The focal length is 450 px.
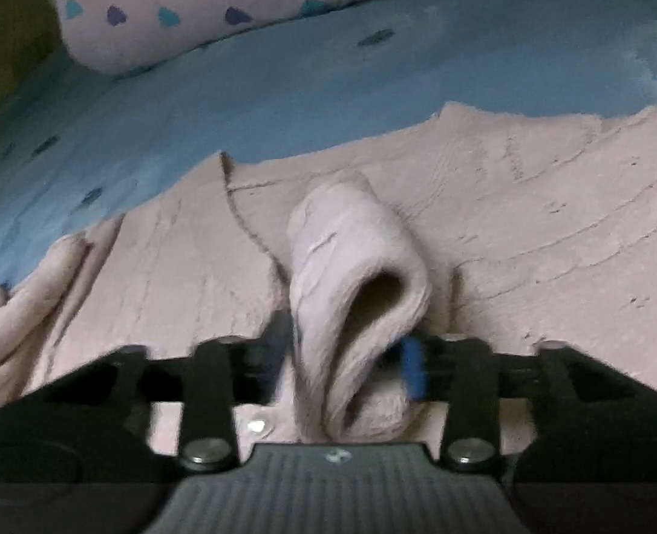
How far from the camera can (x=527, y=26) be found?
14.60 inches

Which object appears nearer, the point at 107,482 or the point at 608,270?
the point at 107,482

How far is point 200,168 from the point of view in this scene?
0.346 metres

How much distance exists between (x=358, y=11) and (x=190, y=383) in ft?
2.074

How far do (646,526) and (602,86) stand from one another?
0.325 meters

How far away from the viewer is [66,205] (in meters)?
0.442

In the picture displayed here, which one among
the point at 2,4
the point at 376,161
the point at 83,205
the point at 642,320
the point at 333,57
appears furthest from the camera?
the point at 2,4

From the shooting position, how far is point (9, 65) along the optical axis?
1.035 metres

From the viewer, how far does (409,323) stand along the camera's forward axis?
0.415ft

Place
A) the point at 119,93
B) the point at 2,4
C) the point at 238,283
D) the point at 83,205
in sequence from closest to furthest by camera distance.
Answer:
the point at 238,283 → the point at 83,205 → the point at 119,93 → the point at 2,4

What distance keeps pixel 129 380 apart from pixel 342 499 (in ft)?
0.163

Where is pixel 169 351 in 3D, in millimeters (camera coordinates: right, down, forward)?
(-89, 49, 238)

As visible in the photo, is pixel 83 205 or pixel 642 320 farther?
pixel 83 205

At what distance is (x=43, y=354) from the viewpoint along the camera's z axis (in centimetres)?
26.8

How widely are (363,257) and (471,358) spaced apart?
0.162 ft

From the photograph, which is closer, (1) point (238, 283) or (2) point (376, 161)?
(1) point (238, 283)

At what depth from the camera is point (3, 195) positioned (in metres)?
0.586

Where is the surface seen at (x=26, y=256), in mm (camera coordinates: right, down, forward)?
(-321, -2, 401)

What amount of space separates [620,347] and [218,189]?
280mm

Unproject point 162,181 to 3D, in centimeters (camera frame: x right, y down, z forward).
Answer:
(-15.3, -7.5, 38.8)

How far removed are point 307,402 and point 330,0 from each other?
0.631 metres

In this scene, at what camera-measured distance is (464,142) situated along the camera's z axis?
0.257m

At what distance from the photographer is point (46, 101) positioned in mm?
986
